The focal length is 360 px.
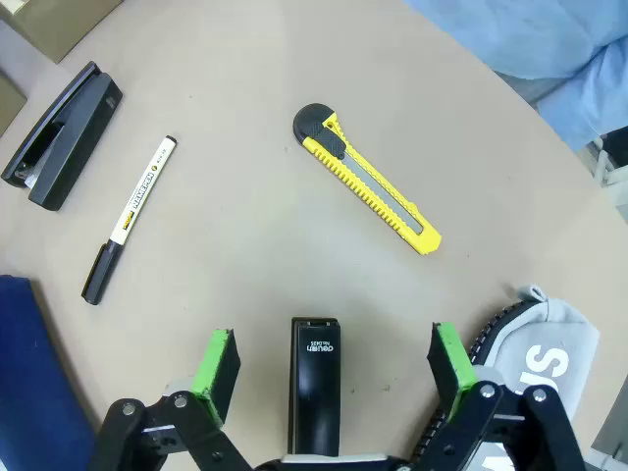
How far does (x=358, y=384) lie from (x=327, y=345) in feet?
0.187

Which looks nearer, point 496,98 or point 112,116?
point 112,116

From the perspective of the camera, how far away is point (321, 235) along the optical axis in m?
0.255

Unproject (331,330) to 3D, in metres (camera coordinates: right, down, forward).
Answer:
(0.011, 0.055, 0.215)

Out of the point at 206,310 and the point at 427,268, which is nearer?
the point at 206,310

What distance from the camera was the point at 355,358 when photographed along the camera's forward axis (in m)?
0.247

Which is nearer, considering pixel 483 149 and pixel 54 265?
pixel 54 265

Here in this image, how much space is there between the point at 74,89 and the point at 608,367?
58.4 centimetres

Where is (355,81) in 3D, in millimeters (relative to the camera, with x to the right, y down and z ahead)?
(35, -134, 273)

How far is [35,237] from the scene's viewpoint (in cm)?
22.6

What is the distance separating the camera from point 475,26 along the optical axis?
0.903ft

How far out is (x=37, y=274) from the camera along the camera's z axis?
0.223 m

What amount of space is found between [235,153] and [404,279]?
0.520 feet

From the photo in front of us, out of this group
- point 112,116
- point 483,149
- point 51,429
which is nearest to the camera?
point 51,429

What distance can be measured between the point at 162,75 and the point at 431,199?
0.245m

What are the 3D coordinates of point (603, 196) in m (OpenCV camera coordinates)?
(0.326, -0.051, 0.300)

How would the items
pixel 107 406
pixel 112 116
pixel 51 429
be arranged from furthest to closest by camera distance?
1. pixel 112 116
2. pixel 107 406
3. pixel 51 429

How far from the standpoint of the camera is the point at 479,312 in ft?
0.865

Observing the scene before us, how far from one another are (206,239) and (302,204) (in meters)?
0.074

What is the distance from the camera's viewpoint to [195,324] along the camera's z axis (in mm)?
236

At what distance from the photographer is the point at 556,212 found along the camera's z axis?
11.26 inches

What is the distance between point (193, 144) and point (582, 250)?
37.5 centimetres

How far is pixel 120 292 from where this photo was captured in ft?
0.759
